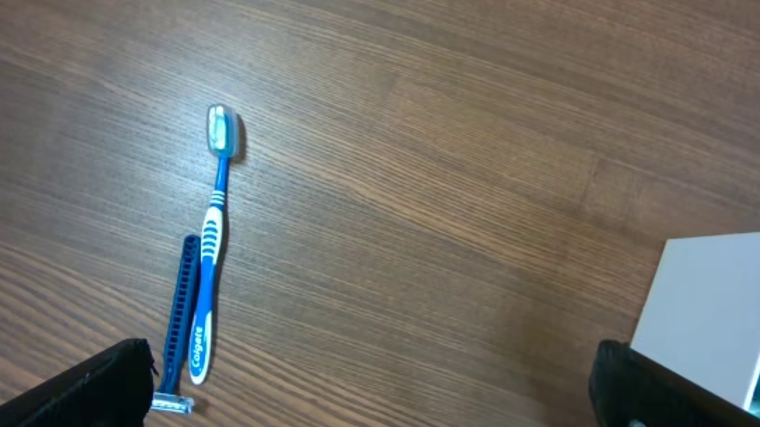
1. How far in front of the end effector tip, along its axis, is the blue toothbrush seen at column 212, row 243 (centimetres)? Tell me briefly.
19.3 centimetres in the pointing direction.
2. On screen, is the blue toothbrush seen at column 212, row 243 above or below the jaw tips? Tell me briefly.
The blue toothbrush seen at column 212, row 243 appears above the jaw tips in the picture.
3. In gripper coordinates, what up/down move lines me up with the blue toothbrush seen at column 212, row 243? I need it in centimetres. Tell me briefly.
Move 9.0 centimetres down.
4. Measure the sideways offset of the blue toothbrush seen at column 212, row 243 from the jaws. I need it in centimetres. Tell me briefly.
Probably 10.9 centimetres left.
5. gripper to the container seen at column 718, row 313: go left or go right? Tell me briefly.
Right for the container seen at column 718, row 313.
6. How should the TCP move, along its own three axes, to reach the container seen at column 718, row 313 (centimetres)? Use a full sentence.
It's 19.6 centimetres right, 9.8 centimetres down and 13.2 centimetres forward in the gripper's frame.
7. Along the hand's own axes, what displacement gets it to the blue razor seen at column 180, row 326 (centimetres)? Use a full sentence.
The gripper should go 12.8 centimetres left, 13.6 centimetres down and 16.3 centimetres forward.
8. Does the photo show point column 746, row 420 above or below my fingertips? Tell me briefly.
In the photo, point column 746, row 420 is below the fingertips.
